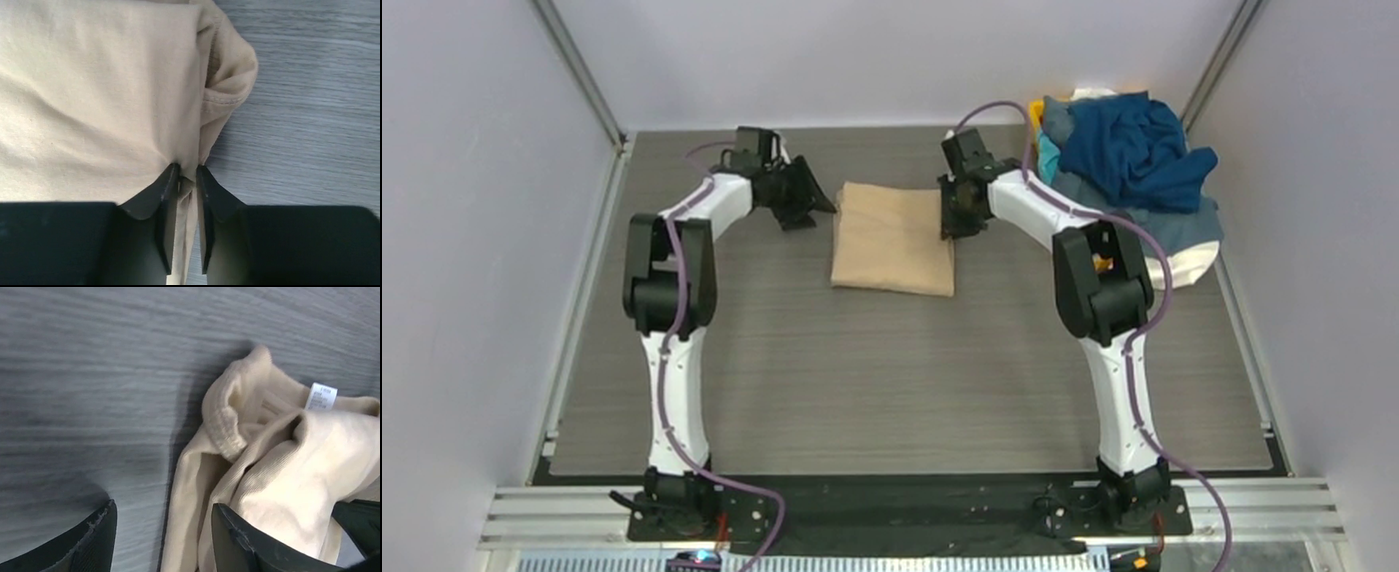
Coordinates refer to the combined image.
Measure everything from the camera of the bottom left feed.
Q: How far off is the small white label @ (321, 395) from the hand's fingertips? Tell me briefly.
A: The distance from the fingertips to the small white label @ (321, 395) is 5 inches.
